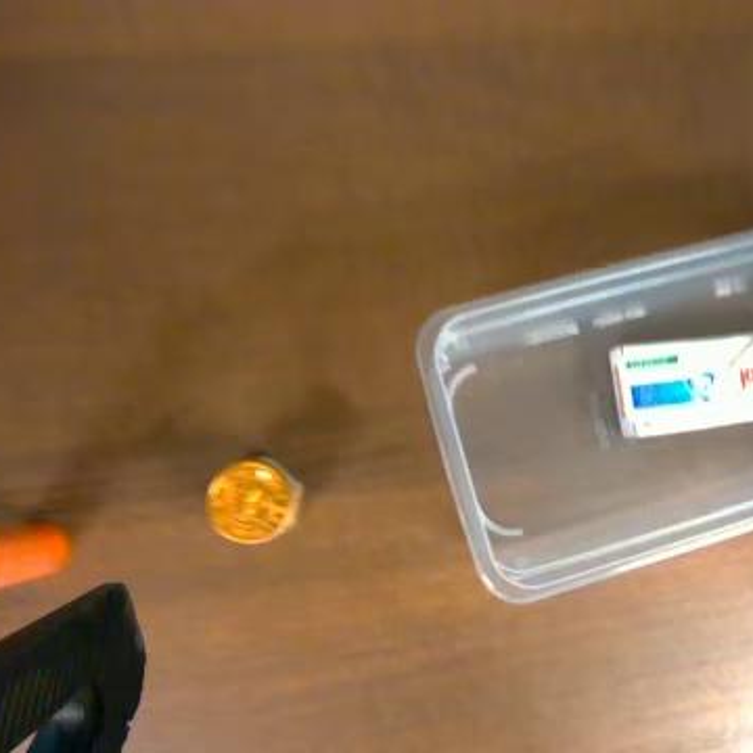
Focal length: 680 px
- tool tip to the small gold-lidded jar: 25.5 cm.
- the container seen at (586, 503) side relative to gripper (left/right): Right.
- the container seen at (586, 503) along-axis offset from the jaw tips: 25.8 cm.
